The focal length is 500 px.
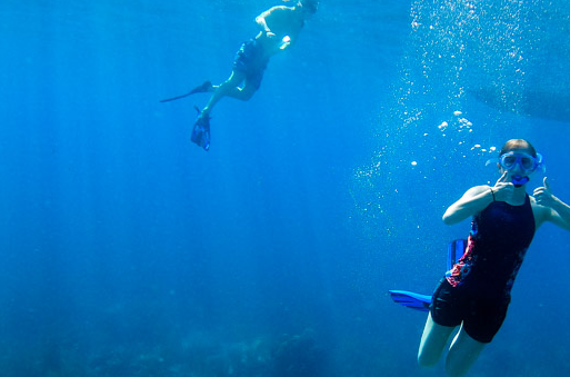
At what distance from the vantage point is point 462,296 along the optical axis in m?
3.74

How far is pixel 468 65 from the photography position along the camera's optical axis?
24.7 metres

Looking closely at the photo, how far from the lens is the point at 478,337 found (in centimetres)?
377

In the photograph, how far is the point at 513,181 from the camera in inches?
134

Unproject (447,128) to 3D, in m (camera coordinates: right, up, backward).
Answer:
(20.52, 7.51, -59.65)

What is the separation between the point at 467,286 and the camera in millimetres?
3713

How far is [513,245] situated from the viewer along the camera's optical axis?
3567mm

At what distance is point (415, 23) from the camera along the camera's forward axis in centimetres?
2176

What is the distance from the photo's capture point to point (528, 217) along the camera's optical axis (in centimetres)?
357

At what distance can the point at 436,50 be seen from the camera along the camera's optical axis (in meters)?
25.1
